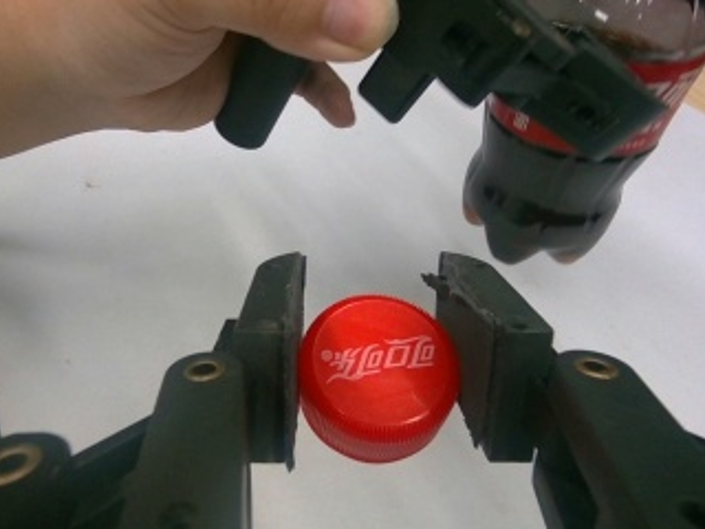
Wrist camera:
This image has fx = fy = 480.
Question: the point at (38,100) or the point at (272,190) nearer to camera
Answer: The point at (38,100)

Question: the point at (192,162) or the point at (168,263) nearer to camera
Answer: The point at (168,263)

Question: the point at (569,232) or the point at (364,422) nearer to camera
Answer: The point at (364,422)

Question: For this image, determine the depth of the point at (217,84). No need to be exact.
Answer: 0.18m

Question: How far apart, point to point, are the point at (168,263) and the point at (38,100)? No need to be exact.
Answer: 0.12m

